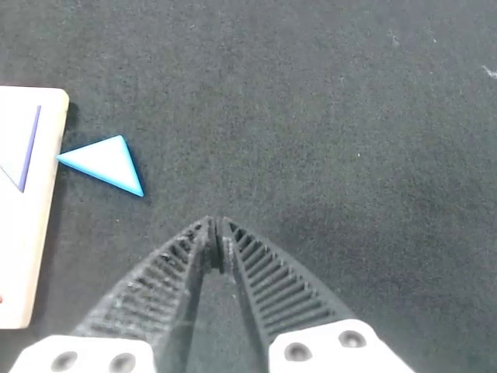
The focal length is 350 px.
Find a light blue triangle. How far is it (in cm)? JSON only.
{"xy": [105, 163], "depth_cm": 18.0}
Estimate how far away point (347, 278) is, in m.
0.176
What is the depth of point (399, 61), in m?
0.220
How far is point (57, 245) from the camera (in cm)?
17.2
